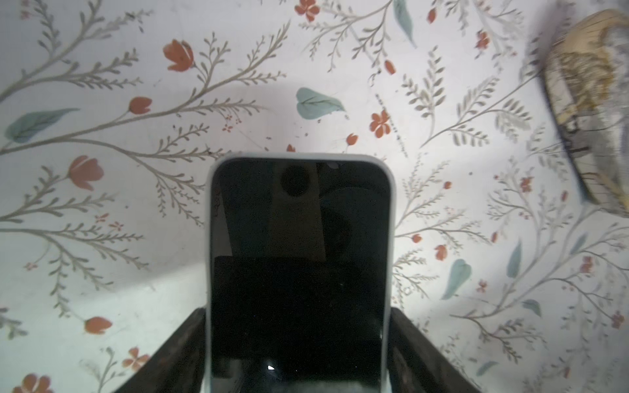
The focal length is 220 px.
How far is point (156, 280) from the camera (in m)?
0.116
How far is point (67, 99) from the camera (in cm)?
10.4
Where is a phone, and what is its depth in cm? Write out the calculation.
Pixel: (263, 268)
Endpoints: (208, 272), (390, 273)
Apparent span = sqrt((390 - 208)^2 + (273 - 272)^2) = 182 px
Real span ≈ 6.6 cm
Distance from the camera = focal length * real span / apparent span = 220 * 6.6 / 182 = 8.0 cm
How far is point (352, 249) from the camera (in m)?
0.079
